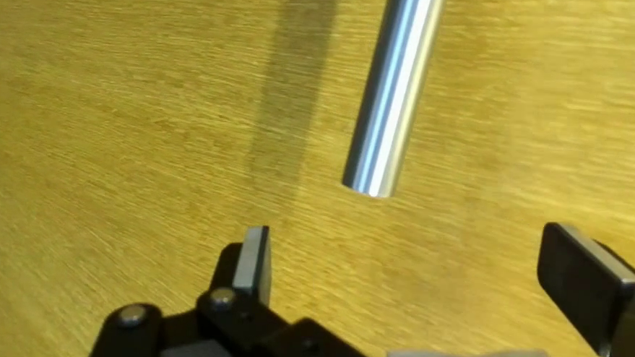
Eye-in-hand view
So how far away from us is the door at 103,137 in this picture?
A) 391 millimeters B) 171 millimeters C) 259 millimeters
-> A) 391 millimeters
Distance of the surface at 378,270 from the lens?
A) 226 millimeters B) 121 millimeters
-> A) 226 millimeters
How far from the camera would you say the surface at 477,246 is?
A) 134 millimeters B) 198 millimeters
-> B) 198 millimeters
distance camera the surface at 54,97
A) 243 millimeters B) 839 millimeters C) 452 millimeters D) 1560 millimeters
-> C) 452 millimeters
